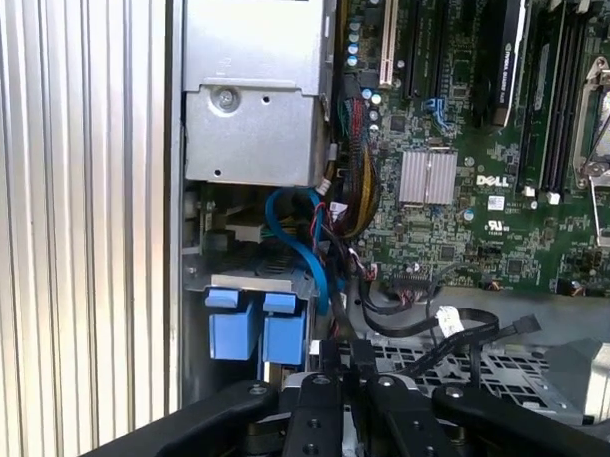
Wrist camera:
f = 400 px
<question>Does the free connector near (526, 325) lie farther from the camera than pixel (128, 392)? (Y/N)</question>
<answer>N</answer>
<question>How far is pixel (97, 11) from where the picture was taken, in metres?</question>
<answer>0.356 m</answer>
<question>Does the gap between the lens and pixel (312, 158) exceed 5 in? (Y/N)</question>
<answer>Y</answer>
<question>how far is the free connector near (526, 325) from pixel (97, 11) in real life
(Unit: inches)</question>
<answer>18.3 in</answer>
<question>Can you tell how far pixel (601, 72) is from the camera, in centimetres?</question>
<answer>29.9 cm</answer>
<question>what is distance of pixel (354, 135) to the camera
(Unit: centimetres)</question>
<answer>25.3 cm</answer>
